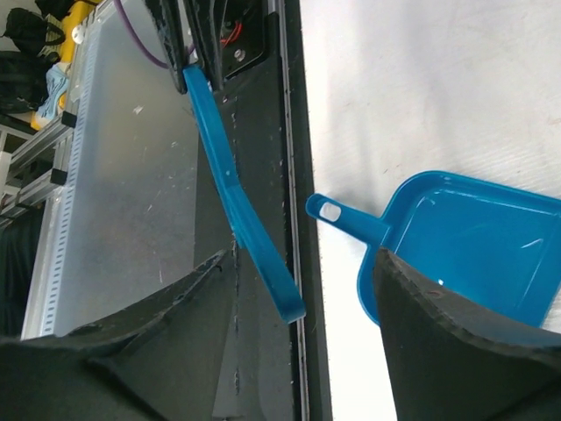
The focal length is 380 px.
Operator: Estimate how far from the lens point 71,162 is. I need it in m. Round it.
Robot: 0.72 m, roughly.
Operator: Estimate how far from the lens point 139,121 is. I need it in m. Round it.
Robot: 0.60 m, roughly.
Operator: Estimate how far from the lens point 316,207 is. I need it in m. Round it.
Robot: 0.32 m, roughly.
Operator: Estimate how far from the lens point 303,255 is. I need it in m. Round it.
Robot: 0.34 m, roughly.
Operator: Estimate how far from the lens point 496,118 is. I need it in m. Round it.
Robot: 0.26 m, roughly.
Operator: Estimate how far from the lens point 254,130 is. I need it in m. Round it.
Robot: 0.42 m, roughly.
